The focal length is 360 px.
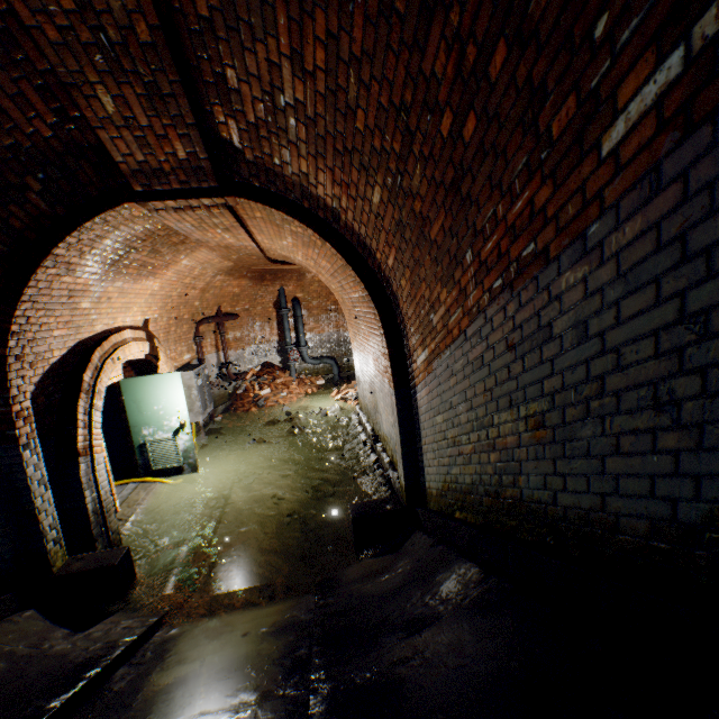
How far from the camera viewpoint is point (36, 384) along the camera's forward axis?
437cm

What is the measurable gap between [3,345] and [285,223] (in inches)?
128

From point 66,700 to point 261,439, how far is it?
20.2 ft

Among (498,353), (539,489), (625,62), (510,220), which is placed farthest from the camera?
(498,353)

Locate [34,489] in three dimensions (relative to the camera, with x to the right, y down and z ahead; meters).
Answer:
(-3.57, 1.43, 3.95)

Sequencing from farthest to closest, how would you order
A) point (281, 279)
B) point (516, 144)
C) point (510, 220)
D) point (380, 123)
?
1. point (281, 279)
2. point (380, 123)
3. point (510, 220)
4. point (516, 144)

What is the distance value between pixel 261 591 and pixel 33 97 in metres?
5.15

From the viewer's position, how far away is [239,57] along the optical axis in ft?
8.61

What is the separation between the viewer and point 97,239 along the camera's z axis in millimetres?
4137

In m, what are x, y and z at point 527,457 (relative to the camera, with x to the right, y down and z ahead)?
(1.02, 0.59, 2.18)

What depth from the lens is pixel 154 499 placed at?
21.4ft

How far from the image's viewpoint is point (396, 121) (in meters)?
2.48

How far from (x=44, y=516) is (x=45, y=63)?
4.35m

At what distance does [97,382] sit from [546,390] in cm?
577

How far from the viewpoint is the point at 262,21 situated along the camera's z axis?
7.79ft

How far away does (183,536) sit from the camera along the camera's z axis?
5770 millimetres

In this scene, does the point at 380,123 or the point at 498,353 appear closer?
the point at 498,353

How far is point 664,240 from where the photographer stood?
1195 mm

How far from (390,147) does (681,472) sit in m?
2.60

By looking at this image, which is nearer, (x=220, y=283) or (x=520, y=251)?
(x=520, y=251)

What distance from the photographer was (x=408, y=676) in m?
1.92

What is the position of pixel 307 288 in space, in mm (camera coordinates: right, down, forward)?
(-1905, -2601, 13109)

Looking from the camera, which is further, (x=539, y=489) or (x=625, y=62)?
(x=539, y=489)
